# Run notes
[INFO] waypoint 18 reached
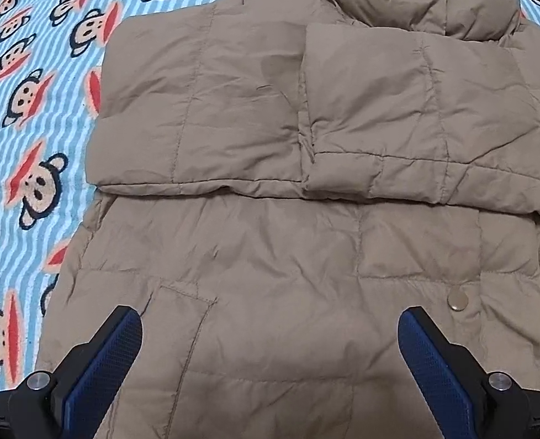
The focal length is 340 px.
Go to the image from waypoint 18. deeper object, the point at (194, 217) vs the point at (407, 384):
The point at (194, 217)
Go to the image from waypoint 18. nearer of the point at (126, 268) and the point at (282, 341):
The point at (282, 341)
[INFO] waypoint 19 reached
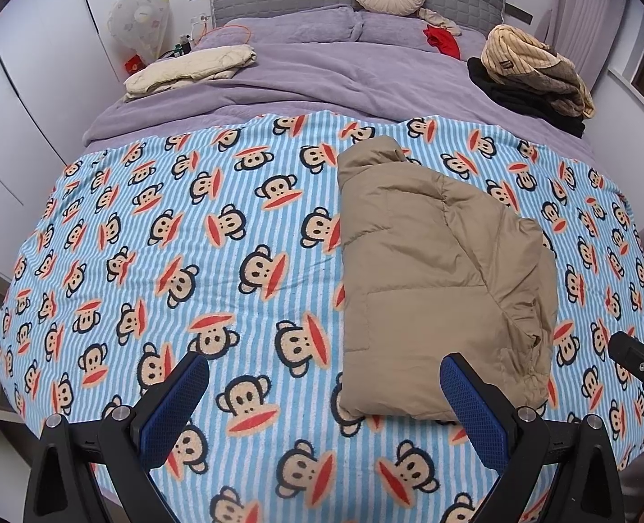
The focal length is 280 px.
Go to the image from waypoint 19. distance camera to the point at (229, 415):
30.0 cm
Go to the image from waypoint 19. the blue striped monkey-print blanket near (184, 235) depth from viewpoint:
44.1 cm
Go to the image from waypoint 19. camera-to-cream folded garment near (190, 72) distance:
64.7 cm
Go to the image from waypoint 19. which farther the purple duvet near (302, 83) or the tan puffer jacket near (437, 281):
The purple duvet
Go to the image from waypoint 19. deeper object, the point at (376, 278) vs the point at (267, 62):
The point at (267, 62)
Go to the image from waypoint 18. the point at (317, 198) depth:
22.1 cm
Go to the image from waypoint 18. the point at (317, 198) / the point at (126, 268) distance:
13.3 cm
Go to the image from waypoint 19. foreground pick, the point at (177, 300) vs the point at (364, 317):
The point at (364, 317)
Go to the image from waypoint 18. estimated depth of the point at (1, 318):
21.6 cm
